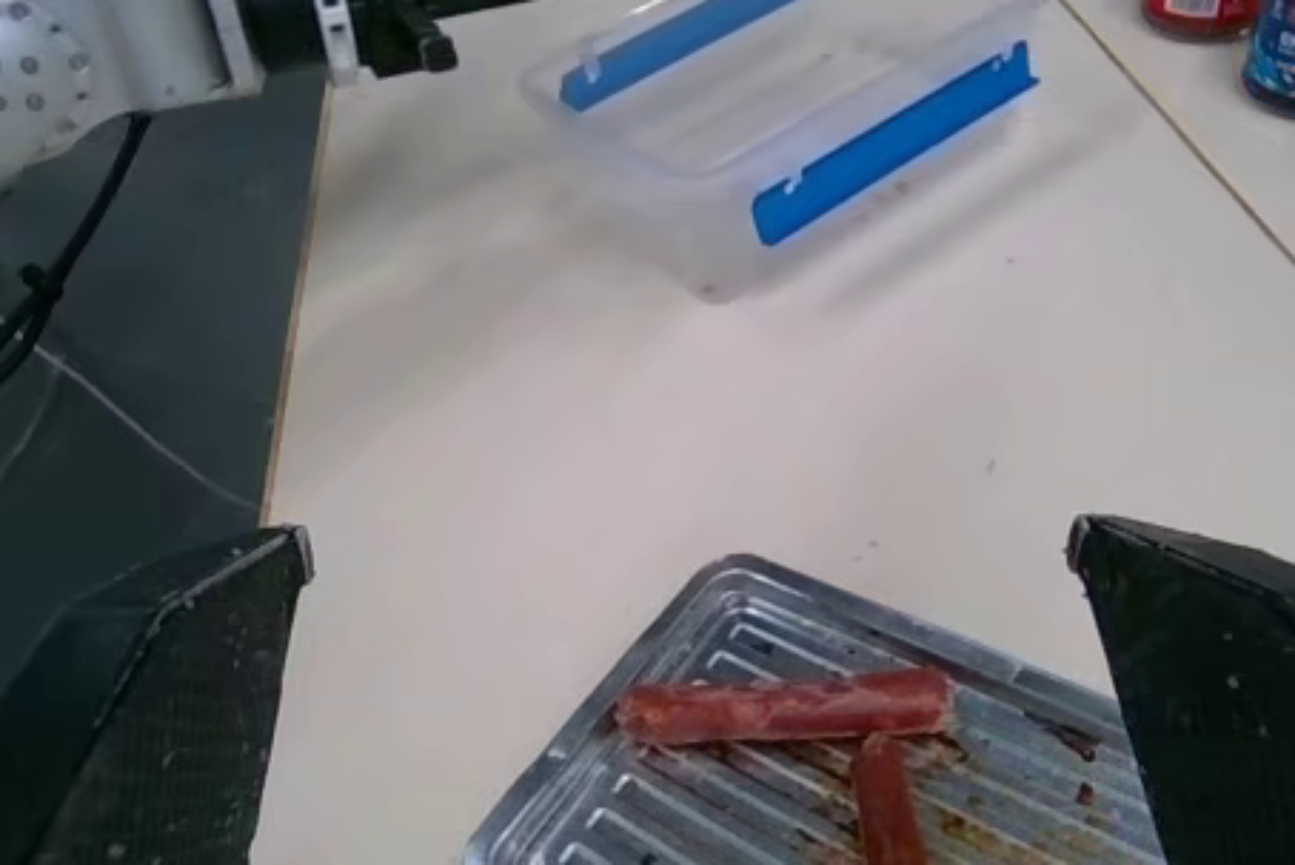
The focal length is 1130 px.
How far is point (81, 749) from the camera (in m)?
0.06
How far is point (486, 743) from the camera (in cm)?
33.5
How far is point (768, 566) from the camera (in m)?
0.35
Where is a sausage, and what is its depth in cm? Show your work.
Location: (894, 700)
Edge pixels: (617, 718), (950, 699)
Apparent size = √((950 − 617)² + (718 − 699)²) = 334 px
Real size ≈ 8.9 cm
Depth = focal length × real size / apparent size = 1130 × 8.9 / 334 = 30.1 cm
